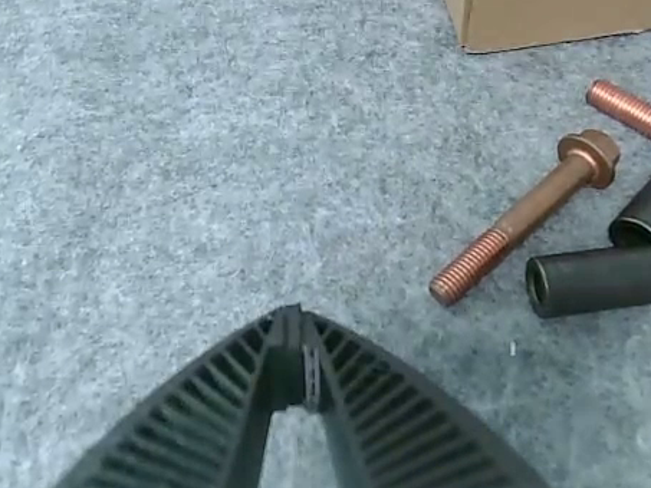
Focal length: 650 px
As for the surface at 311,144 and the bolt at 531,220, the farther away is the surface at 311,144.
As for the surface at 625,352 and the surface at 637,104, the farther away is the surface at 637,104.
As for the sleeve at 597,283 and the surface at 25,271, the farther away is the surface at 25,271.
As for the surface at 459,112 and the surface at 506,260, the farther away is the surface at 459,112.
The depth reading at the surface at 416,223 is twenty-one centimetres.
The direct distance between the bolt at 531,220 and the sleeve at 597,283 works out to three centimetres.
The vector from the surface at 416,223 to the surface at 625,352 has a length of seven centimetres.
